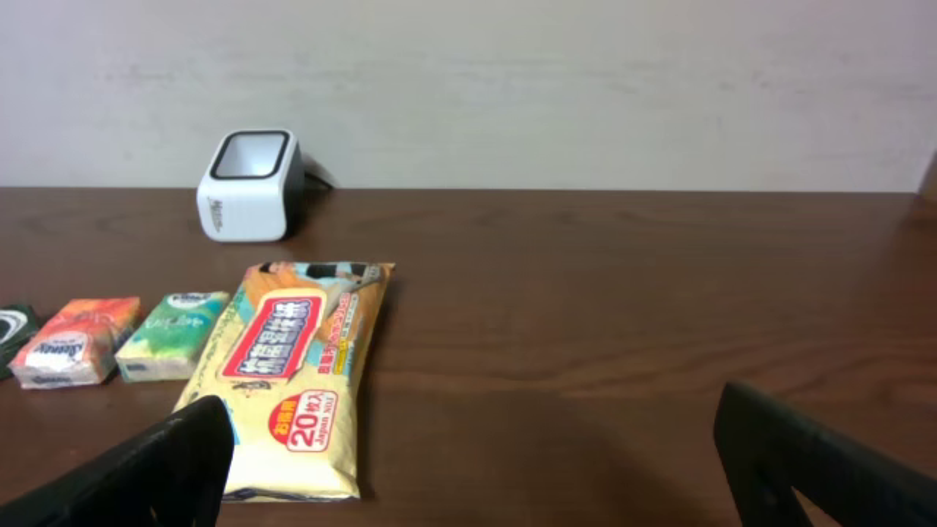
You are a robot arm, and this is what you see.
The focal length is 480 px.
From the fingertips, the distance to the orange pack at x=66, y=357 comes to 34.0 cm.
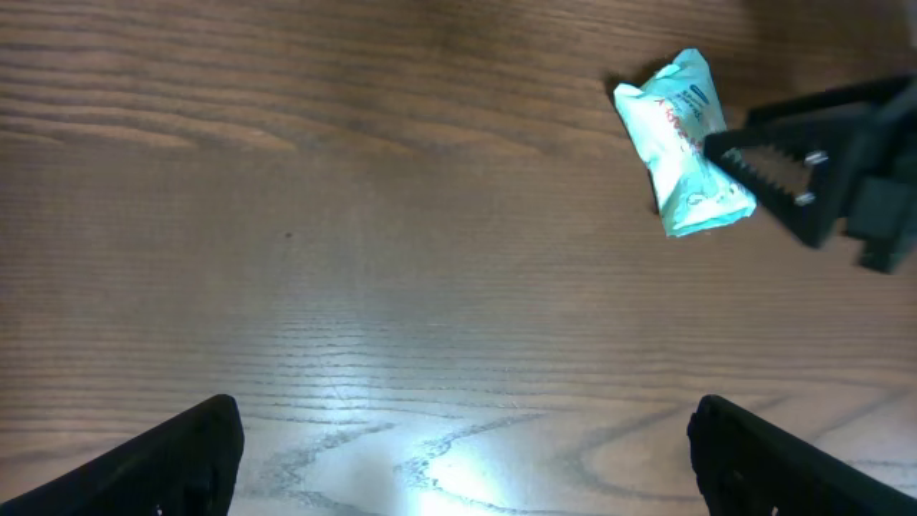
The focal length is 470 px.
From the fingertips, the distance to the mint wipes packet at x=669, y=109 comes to 28.0 cm.
